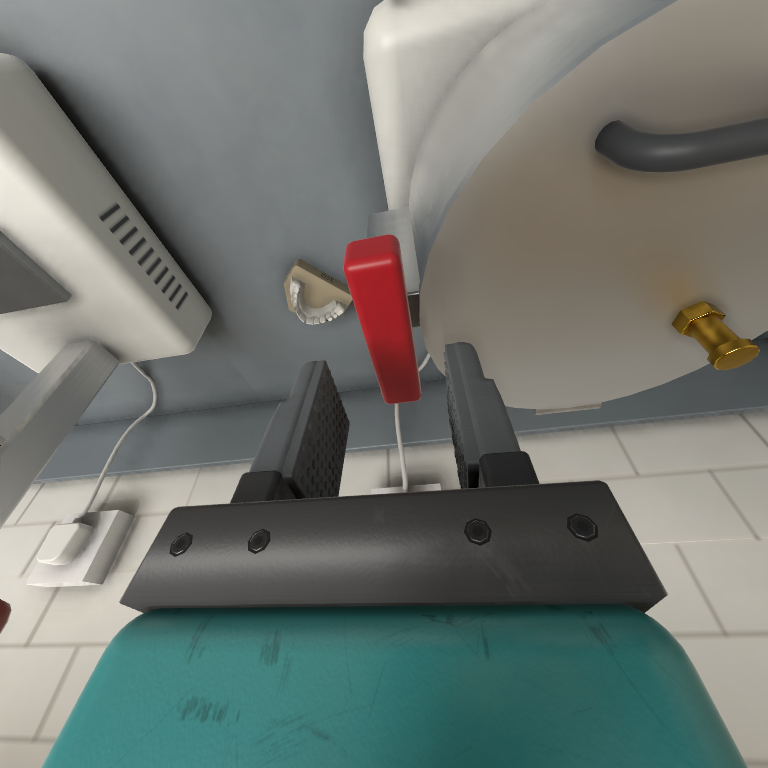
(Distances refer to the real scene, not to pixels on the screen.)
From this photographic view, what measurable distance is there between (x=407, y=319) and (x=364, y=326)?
0.019 metres

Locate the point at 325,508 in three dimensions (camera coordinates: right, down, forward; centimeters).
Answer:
(-1.2, 2.6, 6.7)

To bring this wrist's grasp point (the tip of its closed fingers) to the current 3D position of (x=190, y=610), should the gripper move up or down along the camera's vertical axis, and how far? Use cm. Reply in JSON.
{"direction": "down", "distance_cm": 4.0}

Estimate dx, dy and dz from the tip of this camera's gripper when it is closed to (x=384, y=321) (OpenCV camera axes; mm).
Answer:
(-3, -28, 2)

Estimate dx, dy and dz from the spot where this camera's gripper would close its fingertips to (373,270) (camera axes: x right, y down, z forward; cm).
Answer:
(-0.7, -4.3, -1.6)

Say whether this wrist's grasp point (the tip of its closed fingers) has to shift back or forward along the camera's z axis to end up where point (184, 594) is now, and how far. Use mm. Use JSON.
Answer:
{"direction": "back", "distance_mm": 73}

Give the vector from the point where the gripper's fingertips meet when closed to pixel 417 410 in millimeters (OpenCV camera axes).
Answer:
(47, 38, 344)

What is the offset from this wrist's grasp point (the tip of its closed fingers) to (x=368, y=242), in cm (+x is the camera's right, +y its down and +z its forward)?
(-0.9, -5.6, -1.1)

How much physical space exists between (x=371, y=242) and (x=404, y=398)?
84 mm

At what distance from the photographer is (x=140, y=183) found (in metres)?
0.288

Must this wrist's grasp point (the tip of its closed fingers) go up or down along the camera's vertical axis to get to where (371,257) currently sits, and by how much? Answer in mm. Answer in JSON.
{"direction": "up", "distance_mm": 47}

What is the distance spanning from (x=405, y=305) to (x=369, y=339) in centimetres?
2.3

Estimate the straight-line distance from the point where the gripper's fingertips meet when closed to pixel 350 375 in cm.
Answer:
37.0

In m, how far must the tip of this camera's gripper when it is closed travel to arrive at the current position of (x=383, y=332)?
0.025

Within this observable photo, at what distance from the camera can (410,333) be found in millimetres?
141

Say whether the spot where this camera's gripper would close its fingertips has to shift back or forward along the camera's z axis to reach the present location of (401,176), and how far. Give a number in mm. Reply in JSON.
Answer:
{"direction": "forward", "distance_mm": 86}

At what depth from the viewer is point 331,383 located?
12.5cm

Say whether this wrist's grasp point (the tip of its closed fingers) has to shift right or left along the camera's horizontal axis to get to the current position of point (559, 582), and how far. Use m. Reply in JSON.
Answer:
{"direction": "right", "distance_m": 0.024}

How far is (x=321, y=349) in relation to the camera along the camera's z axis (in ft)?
1.484

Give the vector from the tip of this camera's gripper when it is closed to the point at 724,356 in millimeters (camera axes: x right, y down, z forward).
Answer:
(147, -14, 8)
